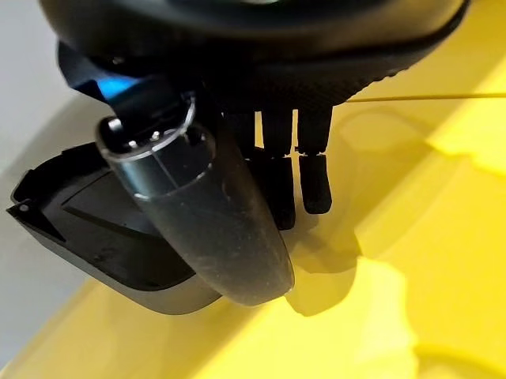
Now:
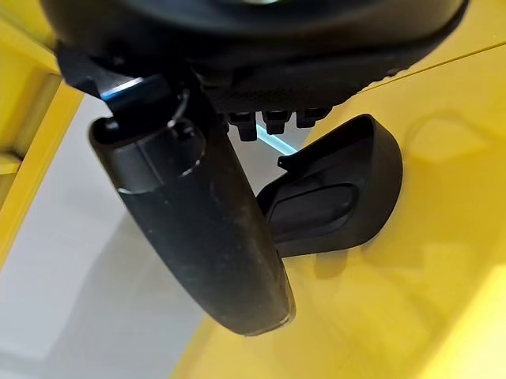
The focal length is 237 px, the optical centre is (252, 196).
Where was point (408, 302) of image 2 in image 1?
[212, 325]
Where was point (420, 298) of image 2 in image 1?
[220, 324]
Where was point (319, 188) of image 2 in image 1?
hidden
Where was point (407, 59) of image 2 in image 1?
on the gripper
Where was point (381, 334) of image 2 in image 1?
[181, 350]
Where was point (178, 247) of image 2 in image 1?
on the gripper
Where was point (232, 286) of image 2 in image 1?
on the gripper
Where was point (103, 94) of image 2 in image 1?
on the gripper
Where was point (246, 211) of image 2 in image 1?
on the gripper
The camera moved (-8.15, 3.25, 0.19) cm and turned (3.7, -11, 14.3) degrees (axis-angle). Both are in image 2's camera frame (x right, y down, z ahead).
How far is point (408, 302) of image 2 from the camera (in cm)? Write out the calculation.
Match in image 1: (212, 325)
Lens distortion: small
Without the rotation = (212, 325) rotated by (-3.7, 11, -14.3) degrees = (293, 346)
Disparity in x = 293 - 408 = -115 px
Pixels from centre = 293 - 252 = 41 px
Depth = (focal length * move right - pixels from centre * move ahead) / disparity = (237 * (-8.15) - 41 * 0.19) / (-115) = (-1931.55 - 7.79) / (-115) = -1939.34 / (-115) = 16.9 cm
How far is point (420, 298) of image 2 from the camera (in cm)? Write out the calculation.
Match in image 1: (220, 324)
Lens distortion: small
Without the rotation = (220, 324) rotated by (-3.7, 11, -14.3) degrees = (301, 344)
Disparity in x = 301 - 420 = -119 px
Pixels from centre = 301 - 252 = 49 px
Depth = (focal length * move right - pixels from centre * move ahead) / disparity = (237 * (-8.15) - 49 * 0.19) / (-119) = (-1931.55 - 9.31) / (-119) = -1940.86 / (-119) = 16.3 cm
